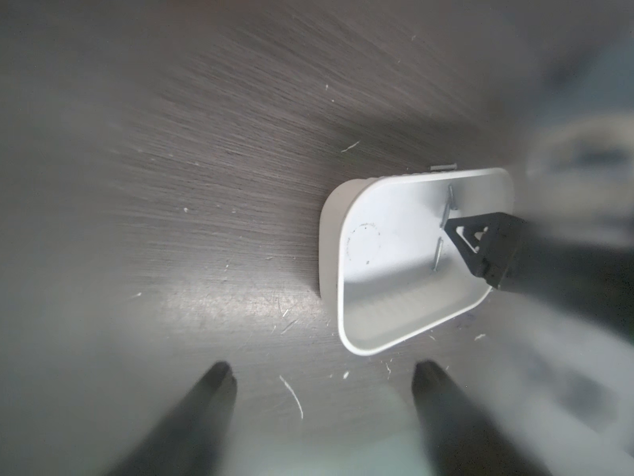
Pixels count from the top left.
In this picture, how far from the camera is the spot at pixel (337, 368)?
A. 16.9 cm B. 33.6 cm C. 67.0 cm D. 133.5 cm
B.
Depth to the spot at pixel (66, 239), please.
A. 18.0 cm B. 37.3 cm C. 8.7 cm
A.
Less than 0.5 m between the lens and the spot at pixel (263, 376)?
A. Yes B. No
A.
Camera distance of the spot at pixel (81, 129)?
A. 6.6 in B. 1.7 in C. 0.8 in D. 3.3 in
A.
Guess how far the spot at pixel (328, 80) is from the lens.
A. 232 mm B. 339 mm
A.
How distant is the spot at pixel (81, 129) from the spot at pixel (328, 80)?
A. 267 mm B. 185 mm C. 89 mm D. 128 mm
B.
